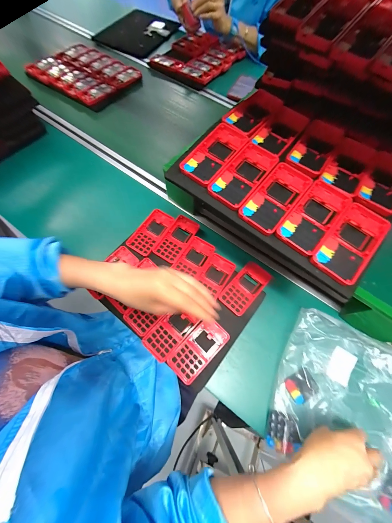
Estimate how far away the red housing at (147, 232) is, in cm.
49.1
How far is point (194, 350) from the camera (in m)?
0.394
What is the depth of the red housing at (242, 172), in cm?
33.5
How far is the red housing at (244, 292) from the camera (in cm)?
45.5
